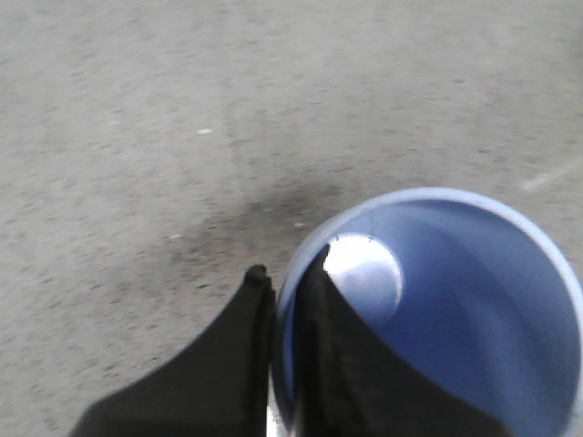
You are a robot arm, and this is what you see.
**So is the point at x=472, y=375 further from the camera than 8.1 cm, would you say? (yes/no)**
yes

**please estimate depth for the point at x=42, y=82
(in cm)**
Close to 30.2 cm.

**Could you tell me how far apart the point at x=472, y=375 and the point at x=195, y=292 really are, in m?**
I'd say 0.173 m.

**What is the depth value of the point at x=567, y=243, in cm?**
Approximately 27.5 cm.

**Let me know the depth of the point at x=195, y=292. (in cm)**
About 27.2 cm.

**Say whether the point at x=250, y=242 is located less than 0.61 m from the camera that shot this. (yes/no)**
yes

